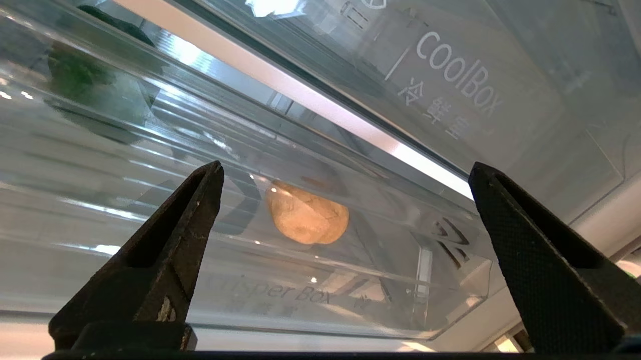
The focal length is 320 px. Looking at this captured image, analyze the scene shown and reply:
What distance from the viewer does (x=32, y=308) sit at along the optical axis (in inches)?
6.14

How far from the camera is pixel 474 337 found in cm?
30.8

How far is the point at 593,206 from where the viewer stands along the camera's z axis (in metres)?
0.229

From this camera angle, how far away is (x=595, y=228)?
0.783 feet

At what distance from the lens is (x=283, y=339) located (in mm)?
239

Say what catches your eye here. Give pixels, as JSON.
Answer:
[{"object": "potato", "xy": [307, 212]}, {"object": "bell pepper", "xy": [82, 75]}]

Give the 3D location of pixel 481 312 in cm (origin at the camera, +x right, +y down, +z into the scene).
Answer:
(14.6, 12.3, 29.5)

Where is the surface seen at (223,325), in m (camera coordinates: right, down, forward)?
(-0.067, 0.100, 0.220)

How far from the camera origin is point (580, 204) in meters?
0.227

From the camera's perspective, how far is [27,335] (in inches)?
6.09

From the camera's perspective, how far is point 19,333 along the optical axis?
0.153m
